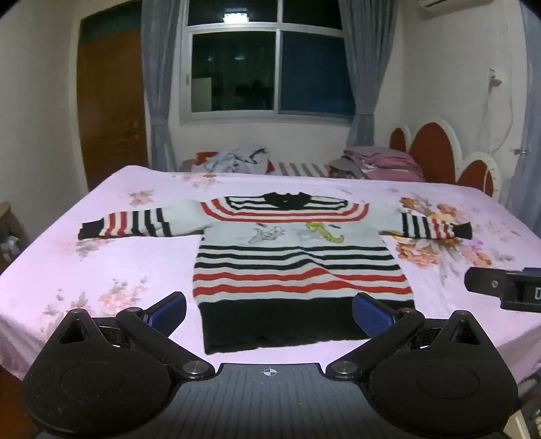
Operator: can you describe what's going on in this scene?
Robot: a striped long-sleeved top is laid out flat with its sleeves spread on a bed with a pink floral sheet. behind it there's a window with grey curtains and a brown door, and some folded fabric sits near the far edge of the bed. dark gripper fingers show at the bottom of the view.
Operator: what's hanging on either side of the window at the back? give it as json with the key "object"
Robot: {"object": "grey curtains"}
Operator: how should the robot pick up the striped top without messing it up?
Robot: pinch the fabric gently and lift slowly
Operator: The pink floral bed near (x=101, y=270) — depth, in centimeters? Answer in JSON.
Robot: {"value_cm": 43.3}
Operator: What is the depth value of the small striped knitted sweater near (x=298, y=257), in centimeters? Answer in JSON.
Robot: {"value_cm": 51.0}
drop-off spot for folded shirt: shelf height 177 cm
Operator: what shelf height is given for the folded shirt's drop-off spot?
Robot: the shelf height given is 177 cm.
